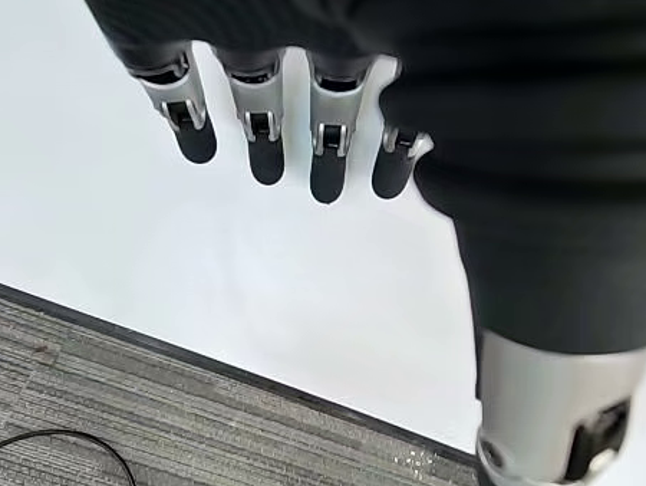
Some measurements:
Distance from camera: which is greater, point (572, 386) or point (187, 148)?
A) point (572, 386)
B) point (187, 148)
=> B)
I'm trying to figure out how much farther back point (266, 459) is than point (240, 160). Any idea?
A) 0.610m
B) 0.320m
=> B)
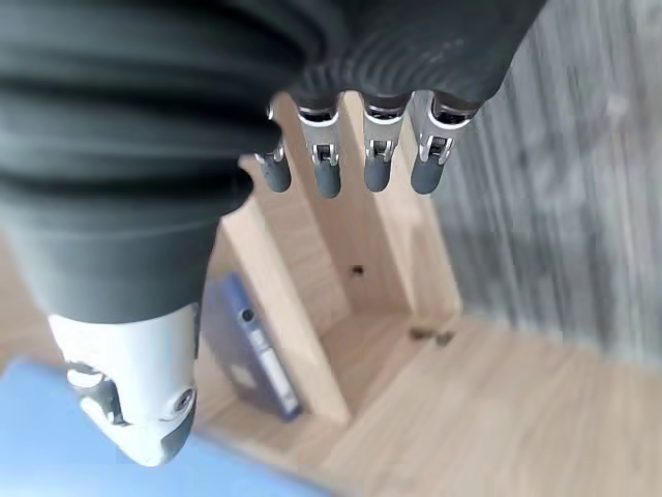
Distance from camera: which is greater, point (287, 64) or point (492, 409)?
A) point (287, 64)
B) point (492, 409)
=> B)
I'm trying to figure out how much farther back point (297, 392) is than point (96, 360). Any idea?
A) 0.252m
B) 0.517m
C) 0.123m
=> B)
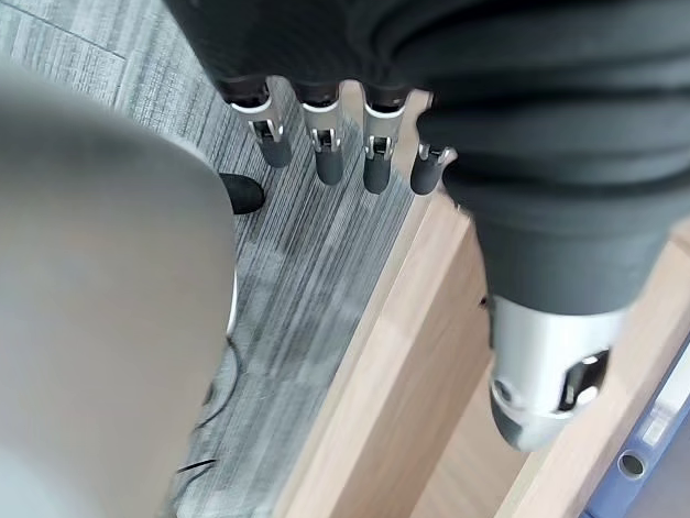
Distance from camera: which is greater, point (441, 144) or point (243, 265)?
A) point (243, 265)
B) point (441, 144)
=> A)
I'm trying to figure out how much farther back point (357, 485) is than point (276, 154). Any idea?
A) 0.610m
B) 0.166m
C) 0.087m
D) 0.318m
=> A)
